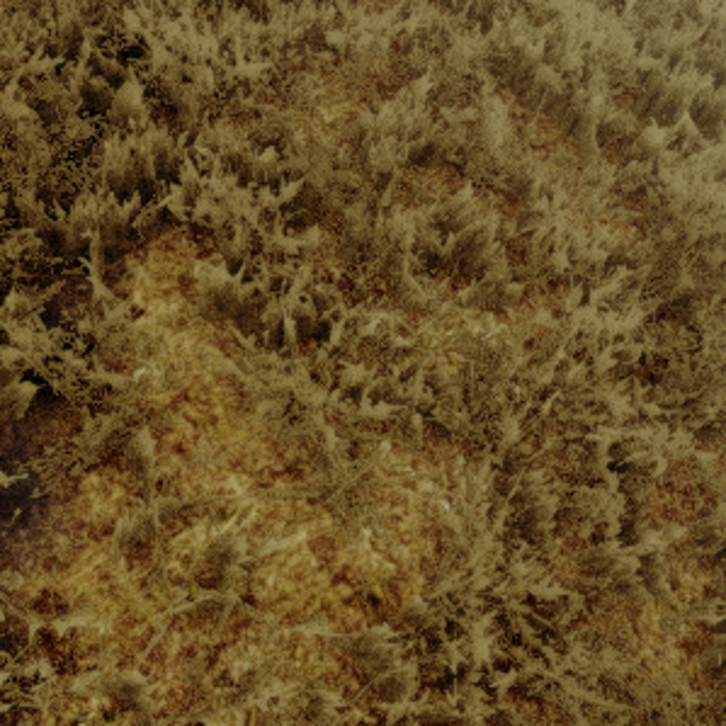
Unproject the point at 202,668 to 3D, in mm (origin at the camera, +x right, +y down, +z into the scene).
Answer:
(-455, 900, 2751)

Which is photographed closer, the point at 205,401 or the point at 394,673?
the point at 394,673

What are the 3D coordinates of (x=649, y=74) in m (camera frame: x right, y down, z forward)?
(1.85, -1.86, 4.56)

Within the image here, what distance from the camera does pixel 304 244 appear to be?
9.62 ft

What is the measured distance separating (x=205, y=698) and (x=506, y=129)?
256 cm

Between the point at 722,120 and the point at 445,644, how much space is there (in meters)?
3.44

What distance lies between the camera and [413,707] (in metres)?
2.63

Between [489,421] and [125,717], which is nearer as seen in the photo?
[125,717]

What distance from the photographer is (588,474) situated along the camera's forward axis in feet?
10.7

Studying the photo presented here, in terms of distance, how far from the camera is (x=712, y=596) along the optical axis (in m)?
3.35

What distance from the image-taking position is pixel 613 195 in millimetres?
4130

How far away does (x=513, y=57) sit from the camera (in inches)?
160

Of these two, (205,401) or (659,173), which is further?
(659,173)

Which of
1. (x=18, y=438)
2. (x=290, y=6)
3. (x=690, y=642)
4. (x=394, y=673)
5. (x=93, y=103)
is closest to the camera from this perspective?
(x=394, y=673)

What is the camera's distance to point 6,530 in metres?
2.89

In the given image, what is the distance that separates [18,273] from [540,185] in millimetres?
2309

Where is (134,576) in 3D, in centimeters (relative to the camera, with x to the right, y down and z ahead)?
(-71, 66, 291)

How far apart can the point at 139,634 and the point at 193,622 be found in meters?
0.16

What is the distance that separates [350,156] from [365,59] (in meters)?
0.51

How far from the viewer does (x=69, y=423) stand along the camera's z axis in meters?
3.05

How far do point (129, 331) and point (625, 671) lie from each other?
2075mm

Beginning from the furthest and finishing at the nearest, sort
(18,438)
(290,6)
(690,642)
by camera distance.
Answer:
(290,6) > (690,642) > (18,438)

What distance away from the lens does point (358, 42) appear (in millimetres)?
3452
